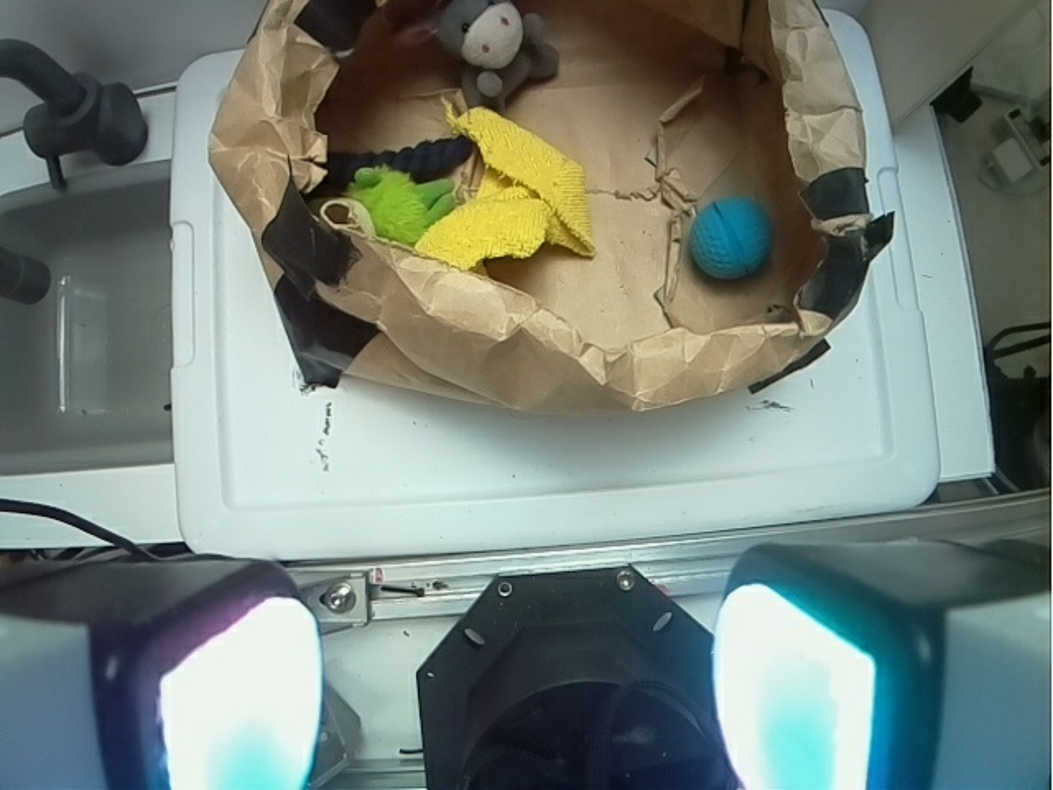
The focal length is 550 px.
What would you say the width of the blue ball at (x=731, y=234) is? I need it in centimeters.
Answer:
My estimate is 4.1 cm.
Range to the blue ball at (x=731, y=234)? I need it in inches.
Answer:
Roughly 10.3 in.
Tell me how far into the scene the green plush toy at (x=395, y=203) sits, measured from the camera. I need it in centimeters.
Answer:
Depth: 27.1 cm.
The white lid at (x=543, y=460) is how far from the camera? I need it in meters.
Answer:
It's roughly 0.289 m from the lens.
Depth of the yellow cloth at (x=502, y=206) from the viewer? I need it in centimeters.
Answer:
Estimated at 26.2 cm.
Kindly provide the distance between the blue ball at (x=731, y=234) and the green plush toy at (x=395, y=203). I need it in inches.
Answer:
Roughly 6.6 in.
